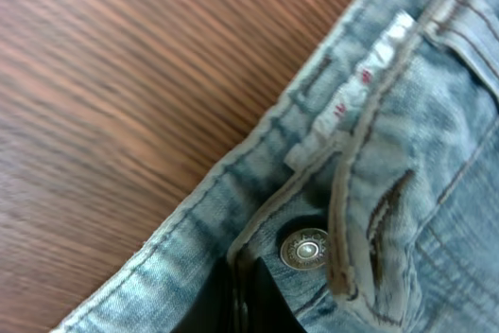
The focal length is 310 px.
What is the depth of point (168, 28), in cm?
7.7
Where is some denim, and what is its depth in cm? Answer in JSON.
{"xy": [419, 183], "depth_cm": 10.5}
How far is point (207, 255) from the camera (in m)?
0.096
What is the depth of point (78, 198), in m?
0.085
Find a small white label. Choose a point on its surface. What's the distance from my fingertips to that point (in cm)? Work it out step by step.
Where the fingertips would meet: at (240, 272), depth ~ 9.5 cm
Small white label: at (348, 100), depth ~ 9.3 cm
Ahead = object depth - fingertip depth = 9.3 - 9.5 = -0.2 cm
Right of the fingertips ~ 3.3 cm
Down from the fingertips ~ -5.3 cm
Straight-line distance = sqrt(ahead**2 + right**2 + down**2) = sqrt((-0.2)**2 + 3.3**2 + (-5.3)**2) = 6.2 cm
